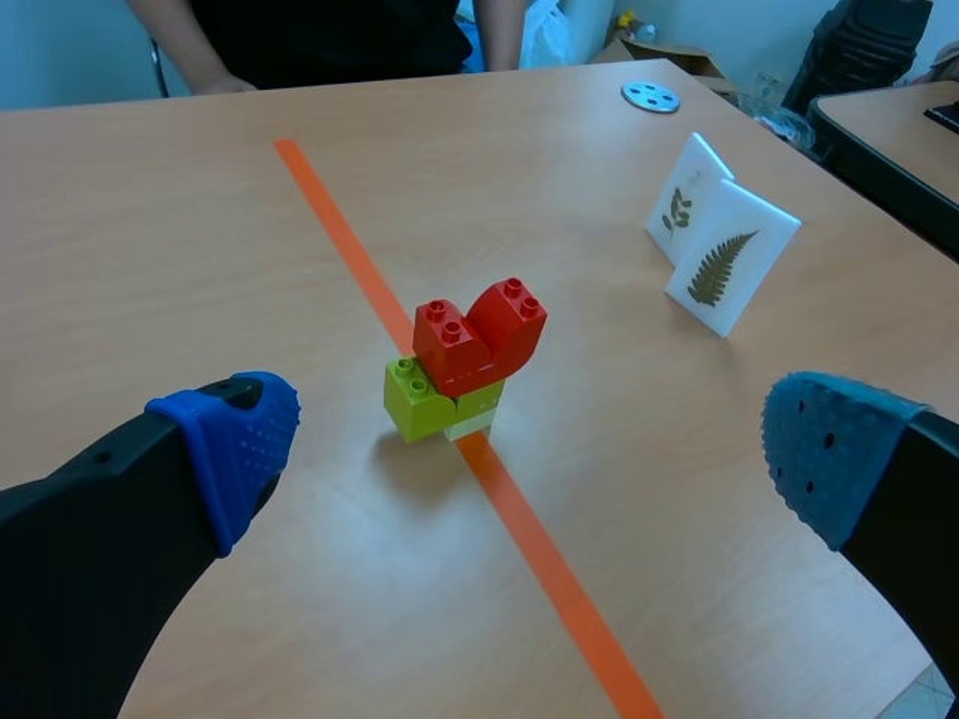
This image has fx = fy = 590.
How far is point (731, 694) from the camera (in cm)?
29.8
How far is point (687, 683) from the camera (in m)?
0.297
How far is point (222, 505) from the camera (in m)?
0.093
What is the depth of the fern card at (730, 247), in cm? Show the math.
Real size ~ 10.4 cm
Endpoints: (689, 311), (762, 200)
Size in pixels = sqrt((762 - 689)**2 + (311 - 200)**2) = 133 px
Distance from the camera = focal length * real size / size in pixels = 590 * 10.4 / 133 = 46.1 cm
